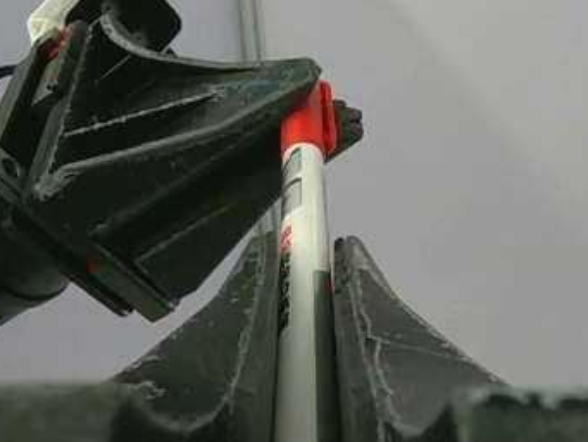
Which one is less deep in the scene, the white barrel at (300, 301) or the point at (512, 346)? The white barrel at (300, 301).
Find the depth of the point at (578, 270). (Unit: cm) 79.0 cm.
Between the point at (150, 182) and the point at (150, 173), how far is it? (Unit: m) 0.003 m.
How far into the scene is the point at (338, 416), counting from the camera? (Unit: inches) 4.3 in.
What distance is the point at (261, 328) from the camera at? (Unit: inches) 3.9 in.
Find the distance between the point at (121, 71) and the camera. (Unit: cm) 24.9 cm.
